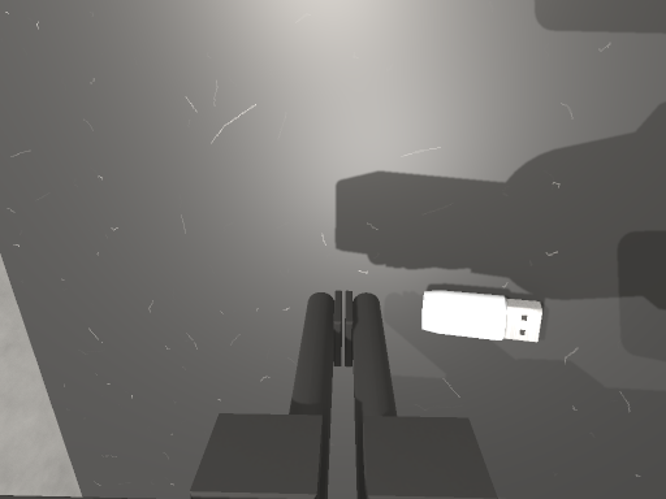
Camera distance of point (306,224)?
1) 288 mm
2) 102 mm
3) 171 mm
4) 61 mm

3) 171 mm

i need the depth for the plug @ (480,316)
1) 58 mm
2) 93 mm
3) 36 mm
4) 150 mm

4) 150 mm

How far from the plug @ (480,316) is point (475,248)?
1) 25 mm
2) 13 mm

1) 25 mm

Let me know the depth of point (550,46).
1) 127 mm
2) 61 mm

1) 127 mm

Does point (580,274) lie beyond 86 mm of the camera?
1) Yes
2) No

1) Yes

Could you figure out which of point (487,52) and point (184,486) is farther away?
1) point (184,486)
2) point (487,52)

1) point (184,486)

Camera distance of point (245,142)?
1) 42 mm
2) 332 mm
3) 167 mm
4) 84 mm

3) 167 mm

